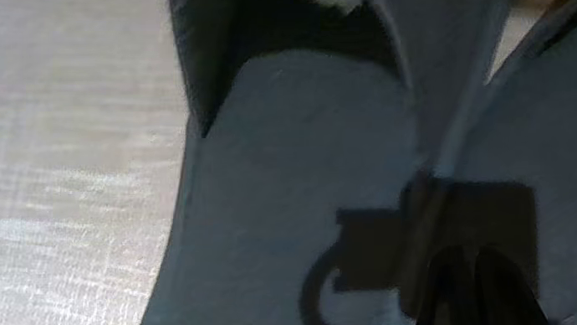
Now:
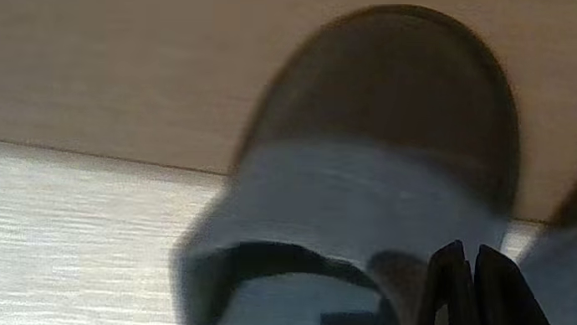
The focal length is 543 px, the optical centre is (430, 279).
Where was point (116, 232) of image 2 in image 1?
[117, 26]
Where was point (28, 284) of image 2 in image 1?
[38, 79]
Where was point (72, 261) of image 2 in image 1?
[77, 56]
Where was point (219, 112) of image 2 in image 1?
out of view
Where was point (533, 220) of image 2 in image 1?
[536, 6]
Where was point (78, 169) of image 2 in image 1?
out of view
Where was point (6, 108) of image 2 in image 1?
out of view
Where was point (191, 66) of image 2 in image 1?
out of view
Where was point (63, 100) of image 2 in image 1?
out of view
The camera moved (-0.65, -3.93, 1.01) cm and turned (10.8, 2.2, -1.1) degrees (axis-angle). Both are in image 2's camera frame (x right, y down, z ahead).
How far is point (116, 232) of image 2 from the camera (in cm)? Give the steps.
Same point in image 1: (117, 26)
Lens distortion: small
Without the rotation = (117, 26) rotated by (-10.8, -2.2, 1.1) degrees = (115, 132)
Disparity in y = 132 - 232 = -100 px
Pixels from centre = 132 - 279 = -147 px
Depth = (focal length * move down - pixels from centre * move ahead) / disparity = (543 * (-3.93) - (-147) * 1.01) / (-100) = (-2133.99 - (-148.47)) / (-100) = -1985.52 / (-100) = 19.9 cm
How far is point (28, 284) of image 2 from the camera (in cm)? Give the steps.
Same point in image 1: (38, 79)
Lens distortion: small
Without the rotation = (38, 79) rotated by (-10.8, -2.2, 1.1) degrees = (30, 178)
Disparity in y = 178 - 284 = -106 px
Pixels from centre = 178 - 279 = -101 px
Depth = (focal length * move down - pixels from centre * move ahead) / disparity = (543 * (-3.93) - (-101) * 1.01) / (-106) = (-2133.99 - (-102.01)) / (-106) = -2031.98 / (-106) = 19.2 cm
